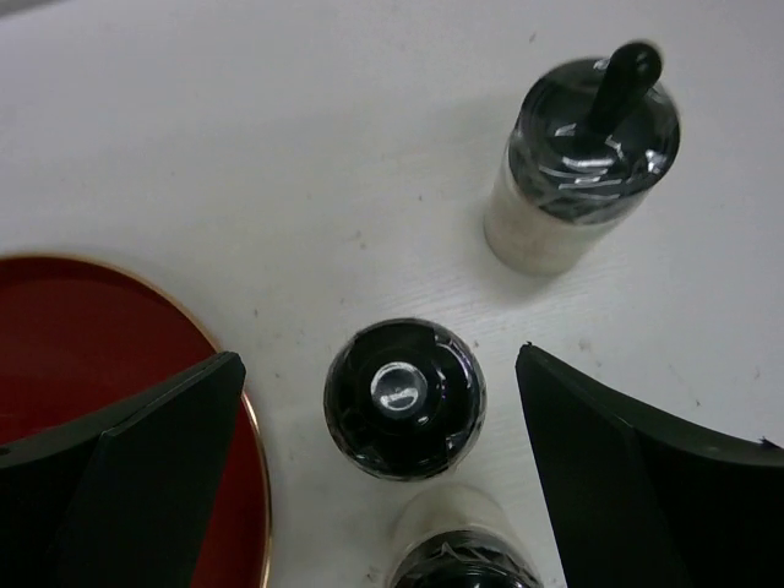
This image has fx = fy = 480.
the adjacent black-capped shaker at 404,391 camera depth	16 cm.
